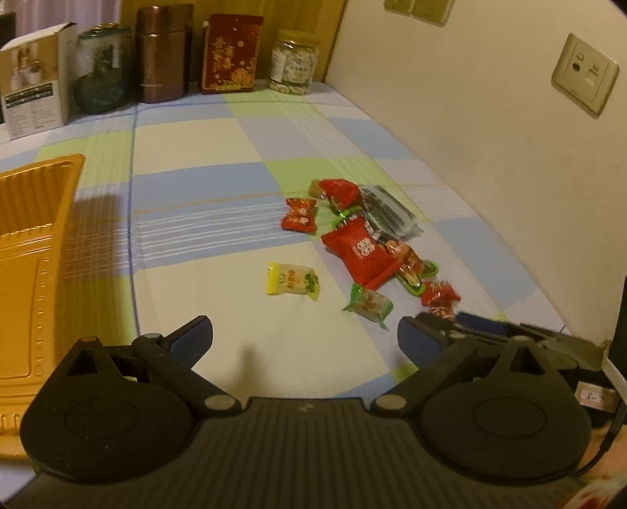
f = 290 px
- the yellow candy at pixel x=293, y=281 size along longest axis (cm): 4.6
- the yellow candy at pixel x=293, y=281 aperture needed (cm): 2.5
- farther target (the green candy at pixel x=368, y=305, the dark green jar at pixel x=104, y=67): dark green jar
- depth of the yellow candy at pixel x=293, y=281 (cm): 24.1
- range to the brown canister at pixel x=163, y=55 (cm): 39.1
